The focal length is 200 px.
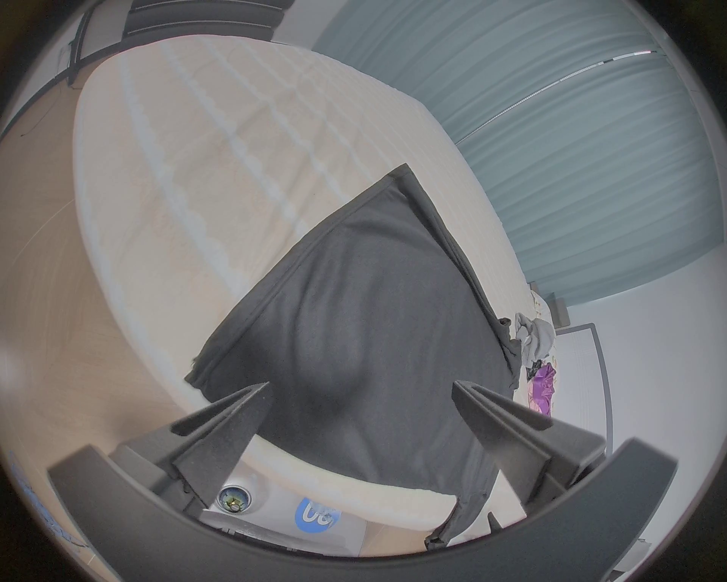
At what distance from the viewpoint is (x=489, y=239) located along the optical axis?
2.012 ft

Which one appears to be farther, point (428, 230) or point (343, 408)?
point (428, 230)

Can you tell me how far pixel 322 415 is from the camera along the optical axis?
128mm

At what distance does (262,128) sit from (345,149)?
0.12m

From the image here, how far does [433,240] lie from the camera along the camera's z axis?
0.30 metres

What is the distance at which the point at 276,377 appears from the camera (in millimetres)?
118

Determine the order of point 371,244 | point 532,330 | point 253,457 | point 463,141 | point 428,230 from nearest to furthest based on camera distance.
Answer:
point 253,457 → point 371,244 → point 428,230 → point 532,330 → point 463,141

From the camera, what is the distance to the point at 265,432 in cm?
10.7

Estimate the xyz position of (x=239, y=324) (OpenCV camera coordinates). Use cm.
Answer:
(-8.2, 2.2, 11.6)

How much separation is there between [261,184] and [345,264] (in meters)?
0.11

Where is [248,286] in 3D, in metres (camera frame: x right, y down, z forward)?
(-0.082, -0.003, 0.128)

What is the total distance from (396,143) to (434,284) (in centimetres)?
32.1

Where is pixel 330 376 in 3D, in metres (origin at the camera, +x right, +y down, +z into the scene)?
(-0.025, 0.065, 0.142)

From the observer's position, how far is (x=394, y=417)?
167mm

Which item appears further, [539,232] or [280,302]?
[539,232]

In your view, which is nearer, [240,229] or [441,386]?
[240,229]

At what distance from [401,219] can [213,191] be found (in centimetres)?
22.3

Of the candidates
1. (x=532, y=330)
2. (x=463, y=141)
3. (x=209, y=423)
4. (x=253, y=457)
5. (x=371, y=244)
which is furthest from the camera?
(x=463, y=141)

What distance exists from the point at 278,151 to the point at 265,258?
0.12m

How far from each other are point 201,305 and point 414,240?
0.25 meters

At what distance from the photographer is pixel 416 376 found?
0.655ft

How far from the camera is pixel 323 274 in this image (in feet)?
0.55

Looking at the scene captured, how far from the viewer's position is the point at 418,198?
0.29 m
